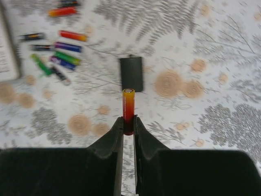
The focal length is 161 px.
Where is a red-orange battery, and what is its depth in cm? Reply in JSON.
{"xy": [128, 108], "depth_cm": 13.7}
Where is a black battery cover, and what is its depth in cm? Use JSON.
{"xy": [131, 74], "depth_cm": 25.9}
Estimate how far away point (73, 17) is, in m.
0.25
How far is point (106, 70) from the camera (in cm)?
26.4
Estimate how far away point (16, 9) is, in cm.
25.2
